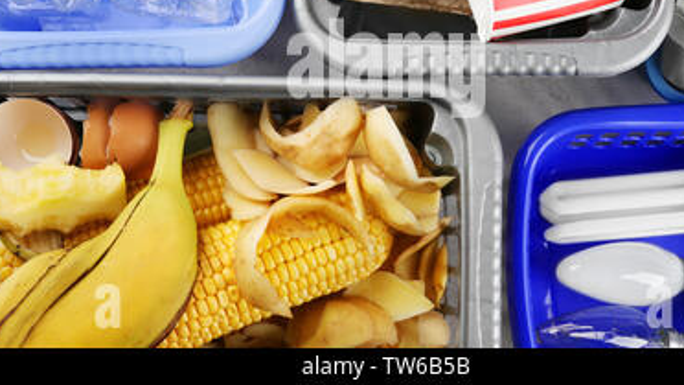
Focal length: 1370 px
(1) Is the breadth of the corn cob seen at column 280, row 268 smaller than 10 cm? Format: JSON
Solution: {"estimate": true}
